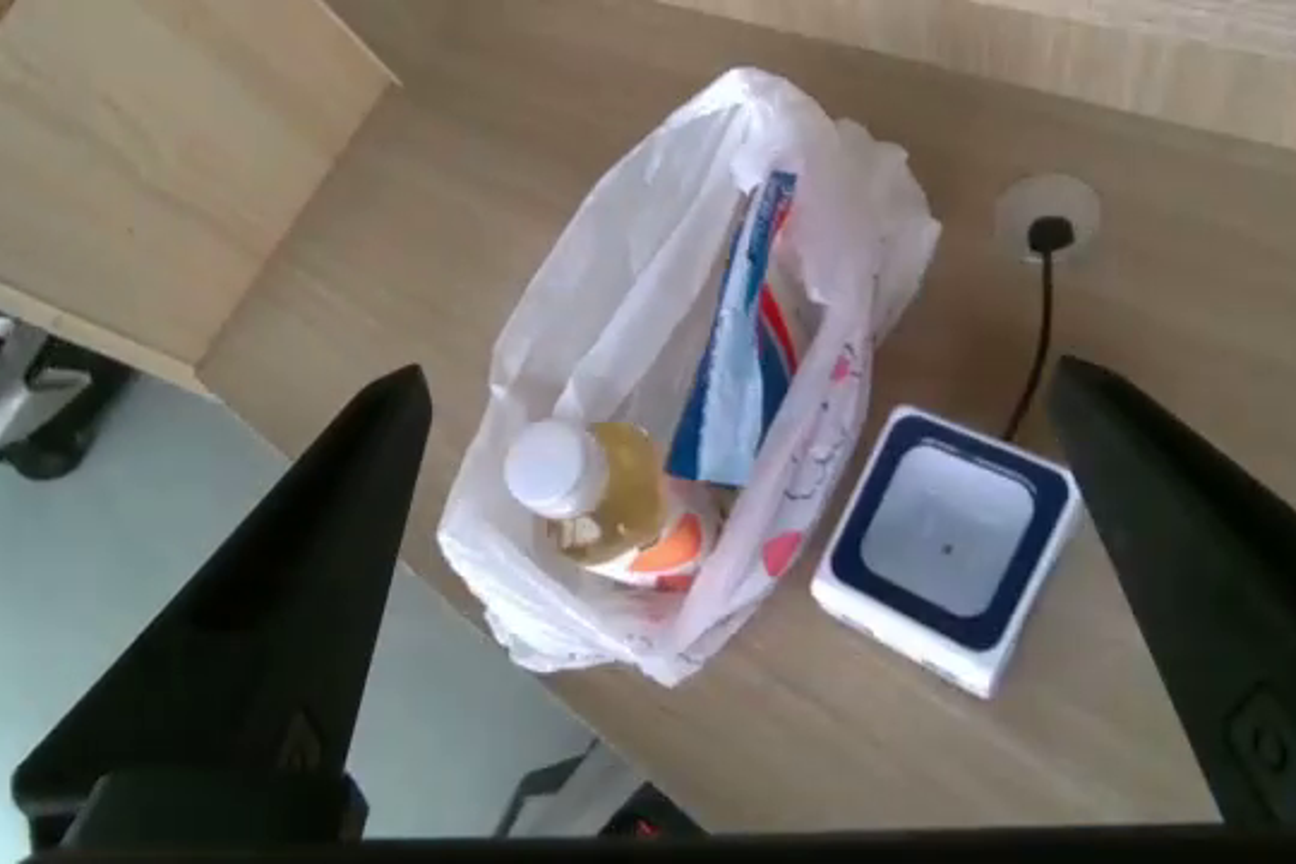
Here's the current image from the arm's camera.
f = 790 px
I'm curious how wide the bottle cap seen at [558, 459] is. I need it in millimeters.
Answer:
42 mm, roughly.
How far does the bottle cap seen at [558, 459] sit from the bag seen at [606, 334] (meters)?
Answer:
approx 0.182 m
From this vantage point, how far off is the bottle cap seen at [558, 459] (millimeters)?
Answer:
327 mm or so.
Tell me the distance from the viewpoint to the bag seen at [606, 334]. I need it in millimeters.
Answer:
It's 493 mm away.
